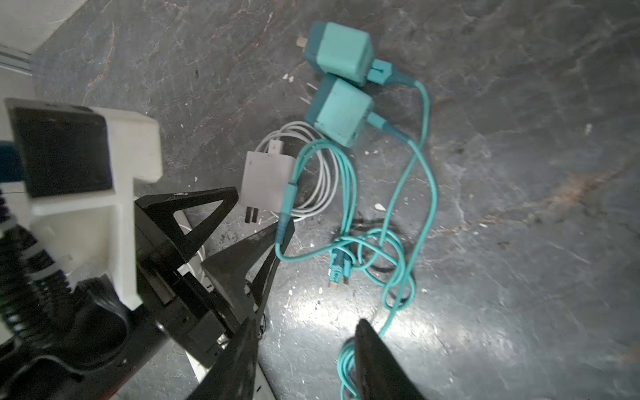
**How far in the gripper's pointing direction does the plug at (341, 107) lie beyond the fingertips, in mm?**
Around 130 mm to go.

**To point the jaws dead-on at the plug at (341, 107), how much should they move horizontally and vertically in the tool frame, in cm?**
Go 3.0 cm right and 6.9 cm up.

